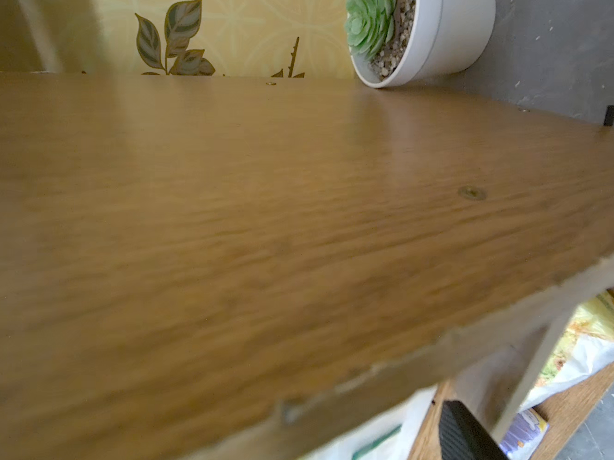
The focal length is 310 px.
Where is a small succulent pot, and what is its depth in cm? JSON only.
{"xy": [417, 27], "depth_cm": 20.4}
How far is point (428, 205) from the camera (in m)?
0.084
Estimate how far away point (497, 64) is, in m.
0.250
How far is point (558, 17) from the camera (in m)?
0.209
